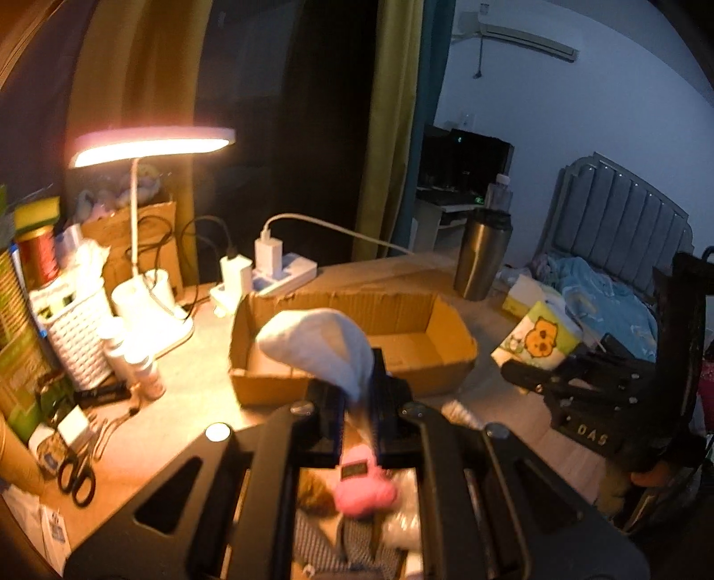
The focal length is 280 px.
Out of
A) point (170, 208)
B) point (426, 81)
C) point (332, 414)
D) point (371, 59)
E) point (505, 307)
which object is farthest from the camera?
point (426, 81)

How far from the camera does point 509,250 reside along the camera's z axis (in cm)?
192.8

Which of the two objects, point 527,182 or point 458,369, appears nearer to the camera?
point 458,369

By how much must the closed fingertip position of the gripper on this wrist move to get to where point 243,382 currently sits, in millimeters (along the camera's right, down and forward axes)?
(-98, 48, 88)

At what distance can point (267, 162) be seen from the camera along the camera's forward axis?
77.5 centimetres

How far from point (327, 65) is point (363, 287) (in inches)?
34.44

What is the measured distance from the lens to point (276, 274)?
0.44m

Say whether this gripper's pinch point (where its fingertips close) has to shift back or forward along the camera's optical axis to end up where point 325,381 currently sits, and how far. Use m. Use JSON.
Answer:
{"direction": "back", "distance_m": 0.033}

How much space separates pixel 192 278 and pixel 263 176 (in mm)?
454

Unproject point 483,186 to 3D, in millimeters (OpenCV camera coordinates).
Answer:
(855, -679, 1588)

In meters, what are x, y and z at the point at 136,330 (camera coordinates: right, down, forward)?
(-0.291, 0.056, 0.276)

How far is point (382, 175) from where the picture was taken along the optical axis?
0.92m

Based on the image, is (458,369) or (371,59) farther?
(371,59)

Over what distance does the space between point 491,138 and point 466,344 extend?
1734 mm

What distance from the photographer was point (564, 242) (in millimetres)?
1605

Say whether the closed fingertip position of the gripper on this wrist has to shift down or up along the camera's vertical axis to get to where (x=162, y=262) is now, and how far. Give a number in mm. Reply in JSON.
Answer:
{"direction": "up", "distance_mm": 75}

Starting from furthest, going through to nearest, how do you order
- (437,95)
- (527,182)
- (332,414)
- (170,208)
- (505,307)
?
(527,182) > (437,95) > (505,307) > (170,208) > (332,414)

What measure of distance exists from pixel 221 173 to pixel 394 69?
0.67 metres

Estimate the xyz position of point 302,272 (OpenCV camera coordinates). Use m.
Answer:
(-0.090, -0.027, 0.464)

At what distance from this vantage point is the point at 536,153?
1507 millimetres

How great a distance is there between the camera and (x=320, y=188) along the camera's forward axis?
960 mm

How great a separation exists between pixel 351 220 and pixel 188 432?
988 mm

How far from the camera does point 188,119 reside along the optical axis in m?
0.33

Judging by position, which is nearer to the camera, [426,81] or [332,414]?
[332,414]

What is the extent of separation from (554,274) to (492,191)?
126.2cm

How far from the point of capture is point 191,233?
43.6 centimetres

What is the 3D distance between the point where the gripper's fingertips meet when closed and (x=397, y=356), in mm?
233
